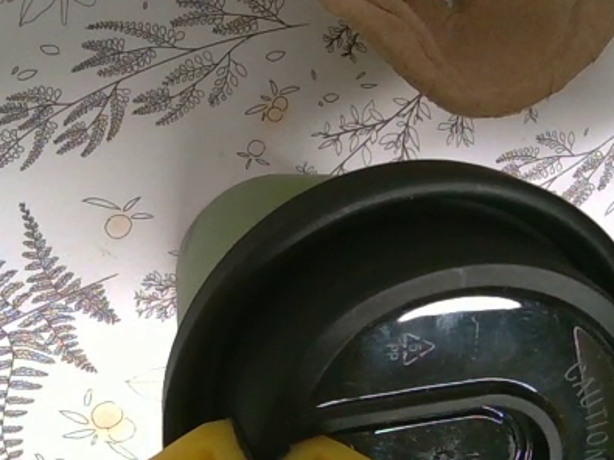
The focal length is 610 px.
What's the camera depth reading for the spot at (537,10)?
Seen from the camera, the spot at (537,10) lies at a depth of 7.4 inches.
Please compute the straight-line distance between the spot at (439,249) and the spot at (184,86).
The spot at (439,249) and the spot at (184,86) are 5.1 inches apart.
If I drew a straight line from the spot at (488,137) to the spot at (409,285), how long would it be?
From the spot at (488,137) to the spot at (409,285) it is 6.4 inches.
The spot at (439,249) is how far from the camera?
The range from the camera to the spot at (439,249) is 3.4 inches.
If you measured from the camera, would the spot at (488,137) or the spot at (409,285) be closer?
In the comparison between the spot at (488,137) and the spot at (409,285), the closer to the camera is the spot at (409,285).
More than 8 inches between the camera and the spot at (196,364)? Reply YES or NO.
NO
How far is the spot at (184,86) from me, looking through this camera?
The spot at (184,86) has a depth from the camera of 7.6 inches.
